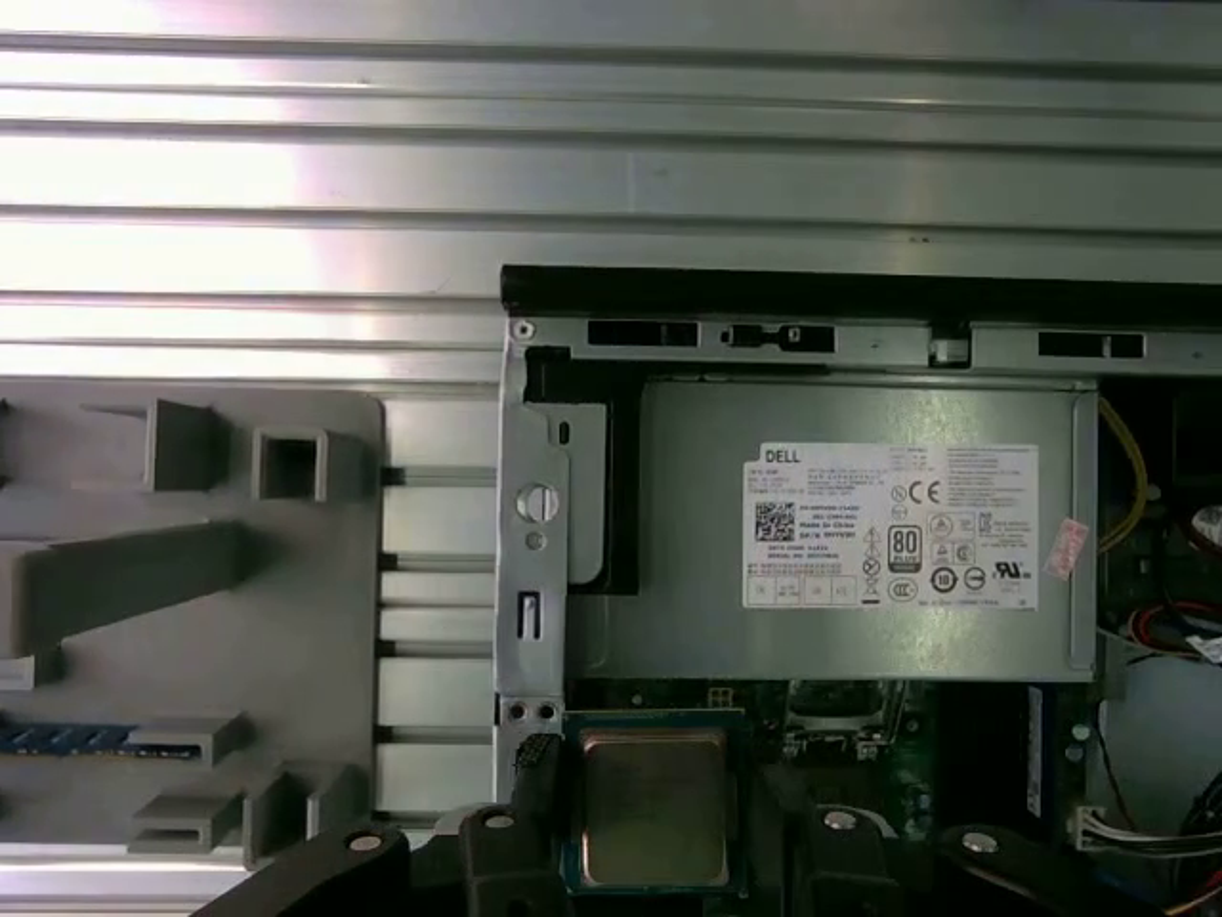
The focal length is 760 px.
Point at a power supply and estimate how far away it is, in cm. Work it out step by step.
Location: (858, 537)
Edge pixels: (829, 679), (834, 377)
Apparent size = sqrt((834 - 829)**2 + (679 - 377)**2) = 302 px
Actual size ~ 7.8 cm
Depth = focal length * actual size / apparent size = 760 * 7.8 / 302 = 19.6 cm
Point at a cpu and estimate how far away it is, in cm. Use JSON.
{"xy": [653, 805], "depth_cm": 15.1}
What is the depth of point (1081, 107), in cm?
35.8
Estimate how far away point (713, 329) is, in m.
0.185
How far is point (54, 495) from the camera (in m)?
0.341
